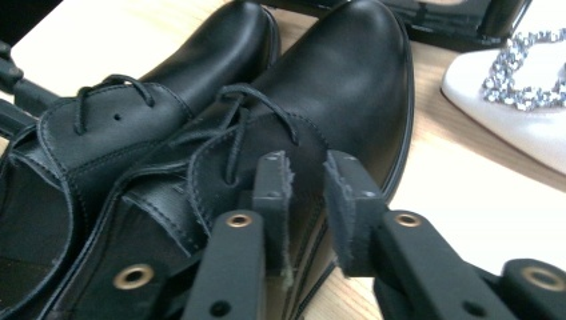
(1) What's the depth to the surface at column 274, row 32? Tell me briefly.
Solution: Roughly 0.240 m.
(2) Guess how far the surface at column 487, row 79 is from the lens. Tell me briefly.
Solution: Close to 0.154 m.
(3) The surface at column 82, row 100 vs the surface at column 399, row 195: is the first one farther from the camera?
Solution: no
